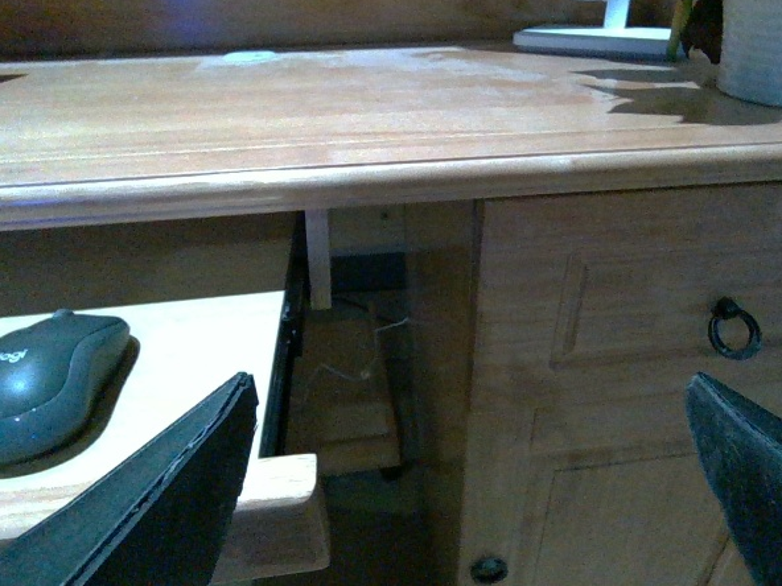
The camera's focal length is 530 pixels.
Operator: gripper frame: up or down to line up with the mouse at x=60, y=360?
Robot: Down
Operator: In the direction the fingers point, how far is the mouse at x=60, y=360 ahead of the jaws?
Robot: 4.0 in
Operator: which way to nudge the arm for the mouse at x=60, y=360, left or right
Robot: Left
